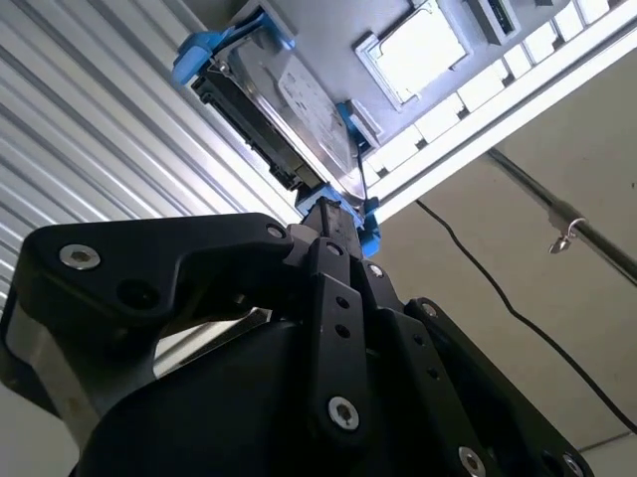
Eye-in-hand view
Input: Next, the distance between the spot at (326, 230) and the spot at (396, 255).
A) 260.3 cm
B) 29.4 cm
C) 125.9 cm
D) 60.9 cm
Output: C) 125.9 cm
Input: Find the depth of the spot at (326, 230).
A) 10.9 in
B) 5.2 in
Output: B) 5.2 in
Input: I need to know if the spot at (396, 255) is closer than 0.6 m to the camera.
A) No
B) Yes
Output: A) No
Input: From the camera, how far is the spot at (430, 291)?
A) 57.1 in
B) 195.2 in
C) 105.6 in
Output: A) 57.1 in
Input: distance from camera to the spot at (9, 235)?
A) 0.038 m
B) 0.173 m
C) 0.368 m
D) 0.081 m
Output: C) 0.368 m
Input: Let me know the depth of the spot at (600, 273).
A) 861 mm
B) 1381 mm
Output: B) 1381 mm
